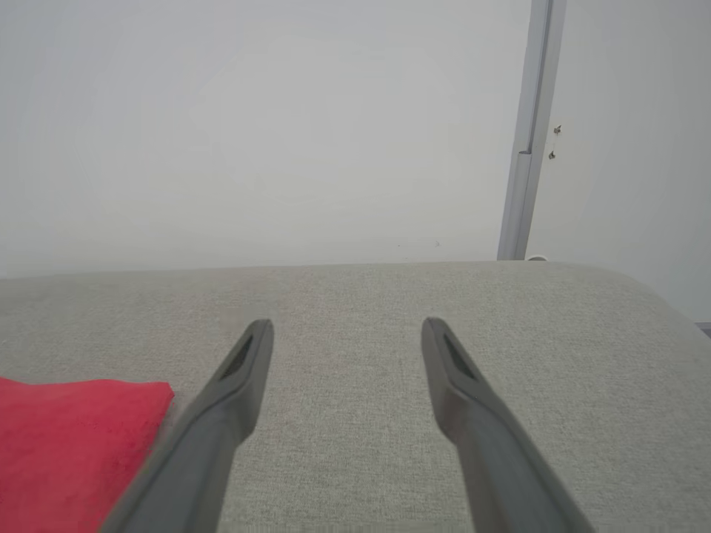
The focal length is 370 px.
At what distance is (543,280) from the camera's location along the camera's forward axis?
41.4 centimetres

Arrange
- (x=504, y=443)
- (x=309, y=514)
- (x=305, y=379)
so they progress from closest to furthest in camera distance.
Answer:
(x=504, y=443) → (x=309, y=514) → (x=305, y=379)

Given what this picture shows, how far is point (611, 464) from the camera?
0.712 ft

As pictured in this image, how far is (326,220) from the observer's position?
0.624 metres

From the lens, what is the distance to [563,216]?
25.69 inches

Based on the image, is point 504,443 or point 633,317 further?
point 633,317

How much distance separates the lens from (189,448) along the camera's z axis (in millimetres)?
65

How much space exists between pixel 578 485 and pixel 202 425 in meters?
0.226

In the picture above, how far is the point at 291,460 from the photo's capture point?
226 mm

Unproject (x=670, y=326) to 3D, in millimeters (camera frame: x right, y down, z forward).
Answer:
(283, 54, 334)

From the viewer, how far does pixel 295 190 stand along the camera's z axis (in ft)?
1.962

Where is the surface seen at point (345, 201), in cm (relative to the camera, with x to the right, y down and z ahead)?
(-1.7, -10.8, 60.7)

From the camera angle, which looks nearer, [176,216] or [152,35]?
[152,35]

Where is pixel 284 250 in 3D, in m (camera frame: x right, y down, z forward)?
(-0.128, -0.029, 0.649)

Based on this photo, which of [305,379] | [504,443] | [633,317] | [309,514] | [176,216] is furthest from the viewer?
[176,216]

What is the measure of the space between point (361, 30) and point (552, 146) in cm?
35.0

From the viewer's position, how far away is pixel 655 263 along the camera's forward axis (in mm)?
691

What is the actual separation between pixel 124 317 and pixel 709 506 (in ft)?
1.552

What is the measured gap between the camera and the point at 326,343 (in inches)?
12.43

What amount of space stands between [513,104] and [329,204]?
313mm

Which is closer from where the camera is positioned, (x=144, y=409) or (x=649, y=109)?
(x=144, y=409)

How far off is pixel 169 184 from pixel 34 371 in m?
0.370

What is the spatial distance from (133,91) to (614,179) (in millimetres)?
779
